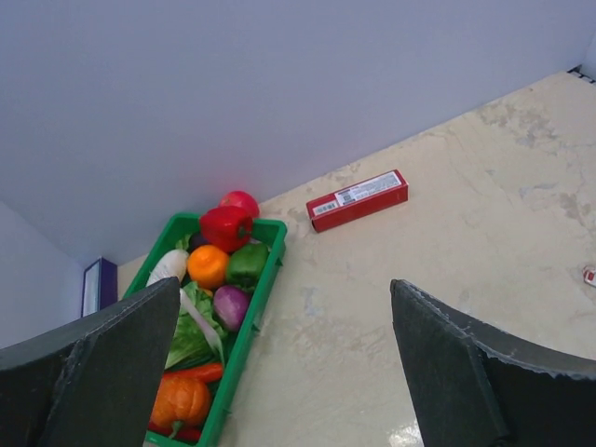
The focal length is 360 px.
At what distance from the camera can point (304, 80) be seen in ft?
2.064

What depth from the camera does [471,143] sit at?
0.747m

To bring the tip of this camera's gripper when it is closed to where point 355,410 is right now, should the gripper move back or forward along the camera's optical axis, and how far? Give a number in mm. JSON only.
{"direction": "forward", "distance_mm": 335}

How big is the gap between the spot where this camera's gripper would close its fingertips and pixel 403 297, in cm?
4.7

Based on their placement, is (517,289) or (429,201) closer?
(517,289)

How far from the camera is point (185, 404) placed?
1.495 ft

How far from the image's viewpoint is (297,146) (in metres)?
0.716

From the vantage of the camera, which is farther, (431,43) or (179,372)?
(431,43)

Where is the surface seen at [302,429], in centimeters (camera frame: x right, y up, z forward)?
(-0.2, -27.2, 48.3)

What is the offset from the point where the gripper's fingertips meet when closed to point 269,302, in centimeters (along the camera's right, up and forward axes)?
(-5.0, -10.4, 46.9)

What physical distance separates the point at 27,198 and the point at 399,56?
68.8 cm

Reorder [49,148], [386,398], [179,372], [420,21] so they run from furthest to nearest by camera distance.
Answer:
[420,21]
[49,148]
[179,372]
[386,398]

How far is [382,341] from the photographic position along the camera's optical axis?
0.534 m

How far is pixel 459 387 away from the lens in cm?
8.4

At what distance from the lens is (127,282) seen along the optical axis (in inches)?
28.04

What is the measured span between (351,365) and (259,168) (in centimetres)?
40.2

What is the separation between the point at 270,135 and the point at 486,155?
42.9 centimetres

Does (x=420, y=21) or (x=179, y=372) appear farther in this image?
(x=420, y=21)

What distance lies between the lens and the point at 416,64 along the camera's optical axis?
68.8 cm

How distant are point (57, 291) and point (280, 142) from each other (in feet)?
1.554

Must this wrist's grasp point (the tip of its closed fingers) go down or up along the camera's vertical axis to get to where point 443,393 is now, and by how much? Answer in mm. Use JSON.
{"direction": "down", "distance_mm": 19}

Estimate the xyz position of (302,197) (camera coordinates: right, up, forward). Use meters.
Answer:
(-0.004, 0.059, 0.755)

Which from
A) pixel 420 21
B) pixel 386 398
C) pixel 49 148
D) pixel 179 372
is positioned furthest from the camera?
pixel 420 21

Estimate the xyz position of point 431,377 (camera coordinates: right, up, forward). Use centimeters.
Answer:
(3.6, -4.3, 10.2)

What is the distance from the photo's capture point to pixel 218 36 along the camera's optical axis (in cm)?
53.5

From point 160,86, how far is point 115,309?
0.534m

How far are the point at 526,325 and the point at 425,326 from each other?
49.3 centimetres
